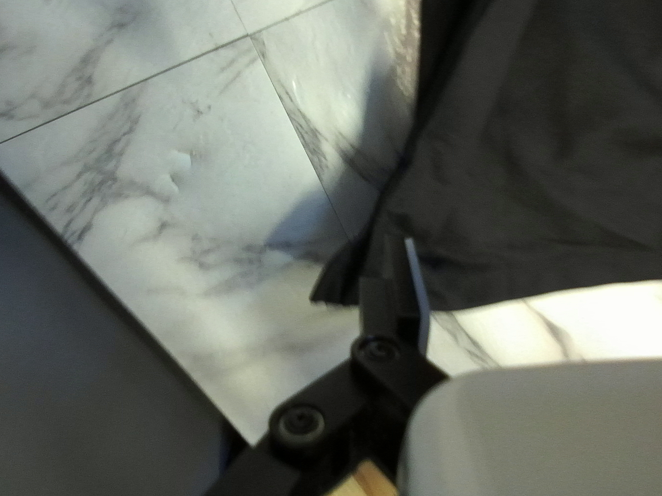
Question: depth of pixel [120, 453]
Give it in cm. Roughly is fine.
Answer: Roughly 33 centimetres

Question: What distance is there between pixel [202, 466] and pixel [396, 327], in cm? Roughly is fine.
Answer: Roughly 35 centimetres

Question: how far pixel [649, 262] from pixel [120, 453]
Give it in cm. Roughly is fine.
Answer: Roughly 34 centimetres

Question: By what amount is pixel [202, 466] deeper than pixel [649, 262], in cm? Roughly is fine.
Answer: Roughly 12 centimetres

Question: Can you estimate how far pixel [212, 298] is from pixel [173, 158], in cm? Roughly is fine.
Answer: Roughly 10 centimetres

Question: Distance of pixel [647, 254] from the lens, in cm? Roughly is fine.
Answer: Roughly 28 centimetres

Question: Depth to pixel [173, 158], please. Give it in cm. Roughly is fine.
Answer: Roughly 26 centimetres

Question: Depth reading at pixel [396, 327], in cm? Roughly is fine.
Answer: Roughly 11 centimetres

